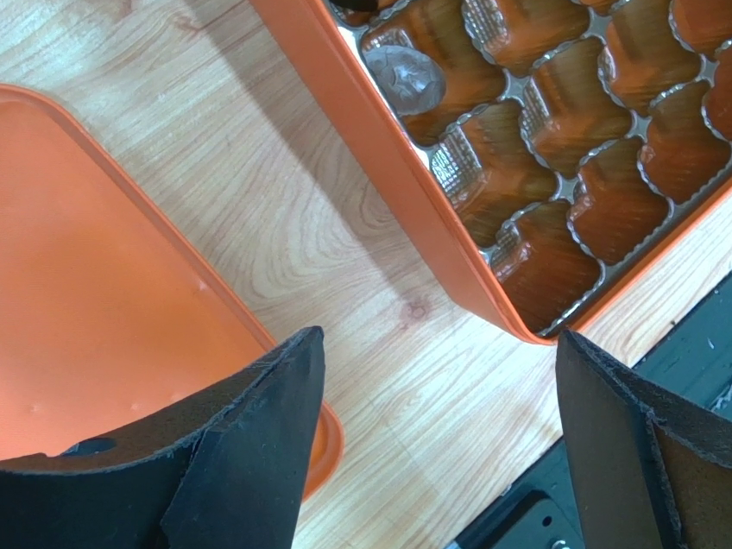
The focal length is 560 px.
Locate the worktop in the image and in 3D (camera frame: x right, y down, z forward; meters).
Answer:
[233, 193], at (-0.049, -0.030, 0.219)

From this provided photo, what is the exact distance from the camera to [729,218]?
0.303 m

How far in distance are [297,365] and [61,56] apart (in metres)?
0.143

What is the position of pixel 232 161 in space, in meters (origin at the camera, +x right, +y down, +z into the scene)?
(-0.049, -0.042, 0.217)

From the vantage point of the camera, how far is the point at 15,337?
0.206m

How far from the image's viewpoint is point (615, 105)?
8.37 inches

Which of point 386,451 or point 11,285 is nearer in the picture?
point 11,285

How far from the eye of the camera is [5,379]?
0.679 feet

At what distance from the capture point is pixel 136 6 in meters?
0.198

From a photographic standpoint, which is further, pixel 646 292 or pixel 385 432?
pixel 646 292

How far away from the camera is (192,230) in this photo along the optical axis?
0.714 ft

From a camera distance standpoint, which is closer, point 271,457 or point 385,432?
point 271,457

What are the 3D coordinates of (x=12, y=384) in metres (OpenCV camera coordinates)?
(-0.119, 0.038, 0.208)

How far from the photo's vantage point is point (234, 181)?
219 millimetres

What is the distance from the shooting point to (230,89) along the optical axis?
212 millimetres

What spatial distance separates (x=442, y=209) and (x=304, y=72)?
73 millimetres

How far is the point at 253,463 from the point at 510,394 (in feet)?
0.679

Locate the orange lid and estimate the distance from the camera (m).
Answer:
[51, 282], 0.205 m
